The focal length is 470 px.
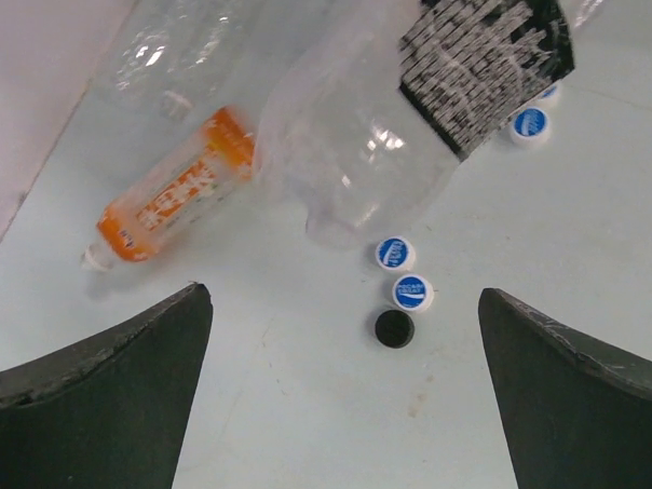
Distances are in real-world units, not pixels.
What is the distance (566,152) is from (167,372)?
341 millimetres

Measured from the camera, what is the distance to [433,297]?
363 mm

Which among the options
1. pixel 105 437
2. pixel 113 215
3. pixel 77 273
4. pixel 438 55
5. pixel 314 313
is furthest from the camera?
pixel 77 273

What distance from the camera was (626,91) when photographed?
0.34 metres

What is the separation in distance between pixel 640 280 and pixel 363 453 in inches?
9.39

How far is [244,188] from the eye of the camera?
0.46 m

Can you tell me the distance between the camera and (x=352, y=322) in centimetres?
38.6

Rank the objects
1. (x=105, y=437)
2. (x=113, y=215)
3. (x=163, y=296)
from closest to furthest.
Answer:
(x=105, y=437) → (x=113, y=215) → (x=163, y=296)

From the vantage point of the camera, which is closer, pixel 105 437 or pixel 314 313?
pixel 105 437

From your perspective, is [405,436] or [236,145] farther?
[236,145]

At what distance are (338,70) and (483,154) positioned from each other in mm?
287

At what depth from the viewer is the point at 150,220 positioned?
0.43 meters

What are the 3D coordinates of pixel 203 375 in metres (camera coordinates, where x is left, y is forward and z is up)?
(0.111, 0.429, -0.119)

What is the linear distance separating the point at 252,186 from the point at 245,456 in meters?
0.24

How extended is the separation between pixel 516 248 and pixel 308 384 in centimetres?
20.0

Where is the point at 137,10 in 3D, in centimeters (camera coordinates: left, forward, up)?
(24.5, 61.1, 30.6)

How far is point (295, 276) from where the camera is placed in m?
0.42

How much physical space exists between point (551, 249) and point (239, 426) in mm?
294

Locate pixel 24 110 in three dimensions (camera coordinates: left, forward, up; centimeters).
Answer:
(36.6, 57.5, 16.3)

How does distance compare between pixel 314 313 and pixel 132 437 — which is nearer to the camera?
pixel 132 437

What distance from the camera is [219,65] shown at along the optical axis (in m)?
0.50

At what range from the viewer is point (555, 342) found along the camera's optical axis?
9.3cm

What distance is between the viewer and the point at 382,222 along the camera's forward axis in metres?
0.14
